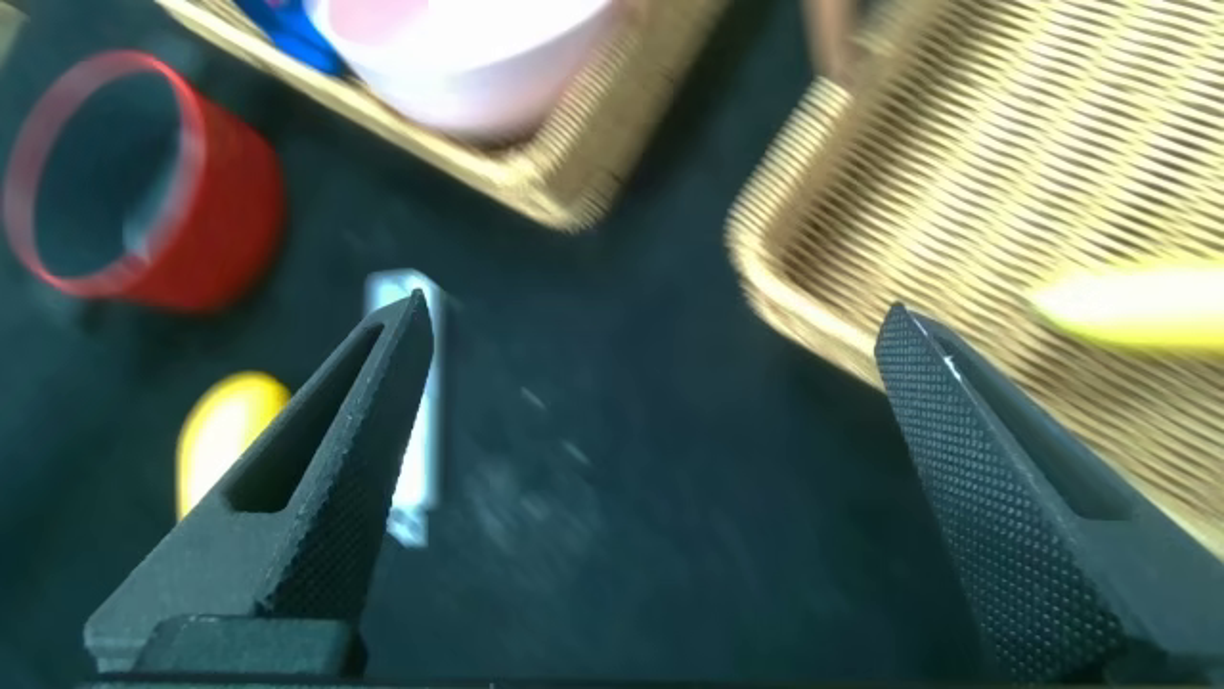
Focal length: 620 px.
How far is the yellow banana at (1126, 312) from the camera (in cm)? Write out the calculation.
Physical size ~ 2.8 cm
Endpoints: (1126, 268), (1126, 345)
Size in the image = 345 - 268 = 77 px
Depth = focal length * physical size / size in the image = 620 * 2.8 / 77 = 22.5 cm
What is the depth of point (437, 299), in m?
0.360
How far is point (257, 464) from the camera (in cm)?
8.3
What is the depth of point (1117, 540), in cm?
7.5
